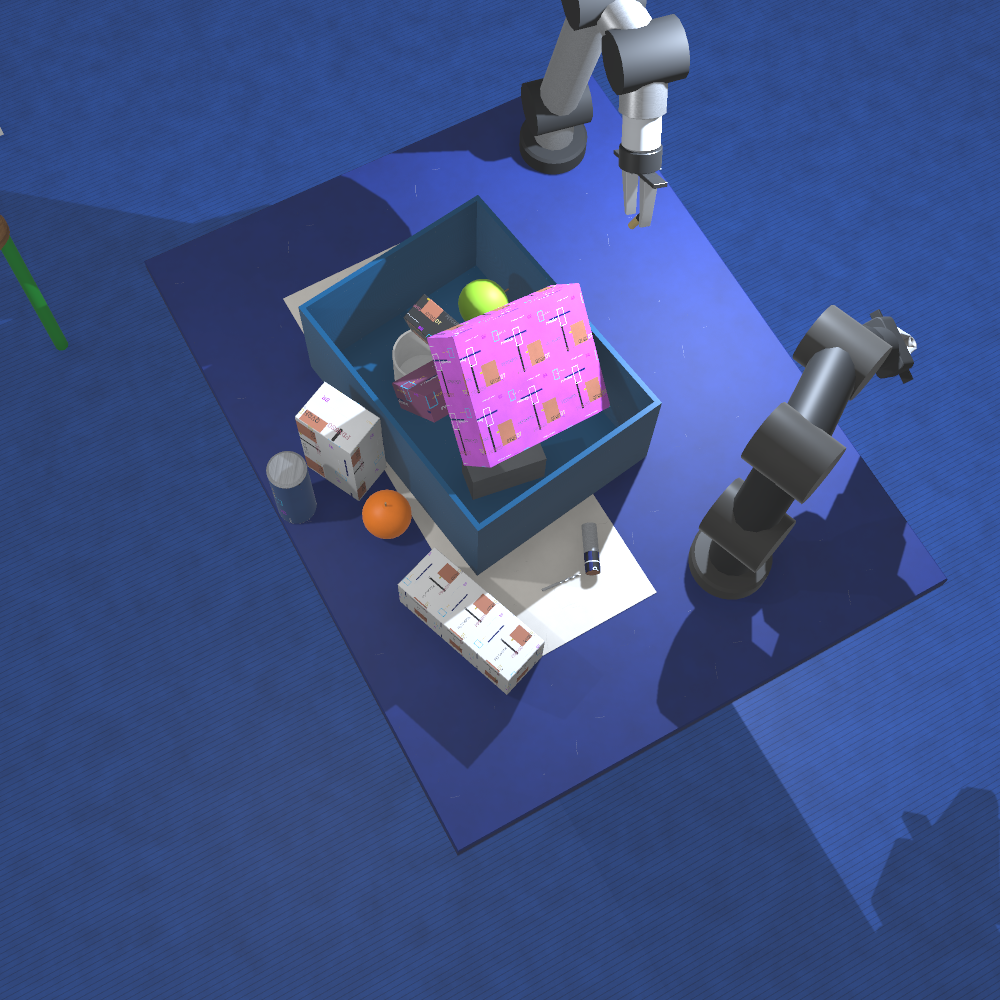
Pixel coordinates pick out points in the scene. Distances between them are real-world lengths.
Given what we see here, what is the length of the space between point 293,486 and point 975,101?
2304 mm

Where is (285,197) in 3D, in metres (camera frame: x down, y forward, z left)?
(-0.696, 3.233, 0.493)

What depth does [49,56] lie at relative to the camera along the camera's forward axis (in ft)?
11.054

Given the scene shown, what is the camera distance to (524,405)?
1796mm

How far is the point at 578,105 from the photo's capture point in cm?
205.7

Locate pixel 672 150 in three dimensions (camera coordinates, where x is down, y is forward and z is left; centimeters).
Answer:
(-82.2, 330.6, -40.6)

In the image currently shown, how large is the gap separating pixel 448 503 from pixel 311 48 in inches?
77.51

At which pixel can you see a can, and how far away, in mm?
(291, 487), 1820 mm

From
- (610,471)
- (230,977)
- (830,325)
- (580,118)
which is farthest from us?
(230,977)

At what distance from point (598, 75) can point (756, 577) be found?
187.6 cm

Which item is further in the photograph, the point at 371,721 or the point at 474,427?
the point at 371,721

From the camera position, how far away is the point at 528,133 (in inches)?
84.83

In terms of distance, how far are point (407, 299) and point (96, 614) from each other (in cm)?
117.4

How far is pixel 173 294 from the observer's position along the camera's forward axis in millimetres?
2074

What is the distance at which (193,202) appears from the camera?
3.222 metres

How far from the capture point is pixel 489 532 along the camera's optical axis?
179.5 cm

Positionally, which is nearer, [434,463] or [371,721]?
[434,463]

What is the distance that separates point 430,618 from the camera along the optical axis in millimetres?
1845
